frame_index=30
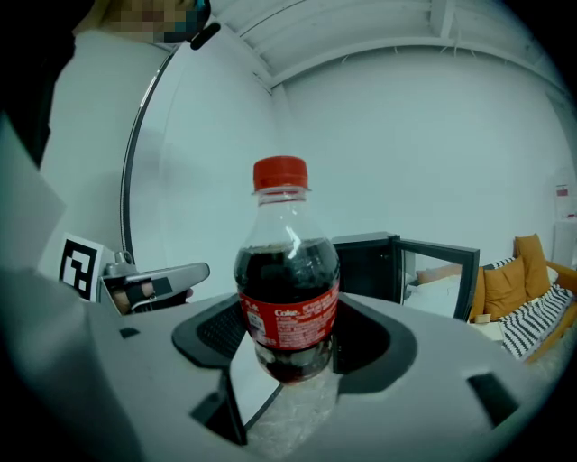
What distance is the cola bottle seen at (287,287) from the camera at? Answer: 71mm
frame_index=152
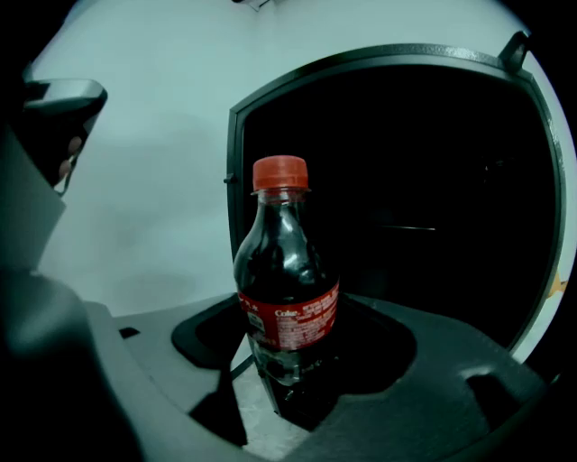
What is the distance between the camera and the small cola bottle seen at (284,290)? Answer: 56mm
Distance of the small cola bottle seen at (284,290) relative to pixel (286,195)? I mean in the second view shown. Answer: 45mm
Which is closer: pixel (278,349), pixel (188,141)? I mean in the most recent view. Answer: pixel (278,349)
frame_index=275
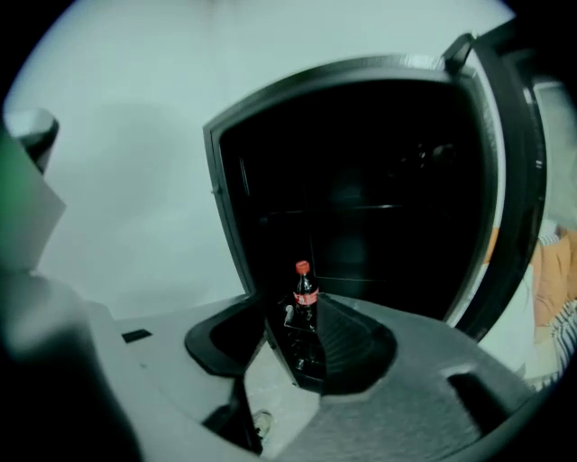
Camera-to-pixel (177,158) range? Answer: 370mm
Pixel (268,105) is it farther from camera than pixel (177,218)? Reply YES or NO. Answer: NO
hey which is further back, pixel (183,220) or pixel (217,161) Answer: pixel (183,220)
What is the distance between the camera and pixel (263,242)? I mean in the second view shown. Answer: 65mm
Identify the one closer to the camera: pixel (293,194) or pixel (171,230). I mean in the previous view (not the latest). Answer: pixel (293,194)
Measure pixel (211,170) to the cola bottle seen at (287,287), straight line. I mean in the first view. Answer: 674mm
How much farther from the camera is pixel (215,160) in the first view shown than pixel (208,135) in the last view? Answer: 402mm
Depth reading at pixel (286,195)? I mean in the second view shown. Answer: 67mm
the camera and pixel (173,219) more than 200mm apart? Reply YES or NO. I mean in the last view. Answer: YES
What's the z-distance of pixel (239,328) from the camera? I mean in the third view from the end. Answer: 91mm
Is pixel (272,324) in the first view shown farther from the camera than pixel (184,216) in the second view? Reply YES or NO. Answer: NO
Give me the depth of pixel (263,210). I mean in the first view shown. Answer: 87mm
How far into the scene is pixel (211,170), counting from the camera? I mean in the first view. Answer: 554mm
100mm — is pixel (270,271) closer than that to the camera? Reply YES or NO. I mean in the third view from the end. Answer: YES
